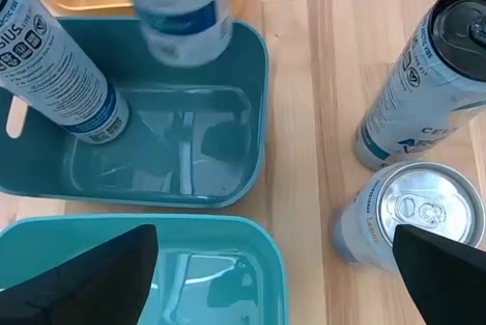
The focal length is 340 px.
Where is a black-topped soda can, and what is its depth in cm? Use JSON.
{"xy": [478, 45], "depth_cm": 15.6}
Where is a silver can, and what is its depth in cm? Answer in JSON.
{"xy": [418, 194], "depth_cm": 17.3}
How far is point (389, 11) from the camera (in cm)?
33.9
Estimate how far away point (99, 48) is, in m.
0.286
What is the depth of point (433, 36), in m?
0.159
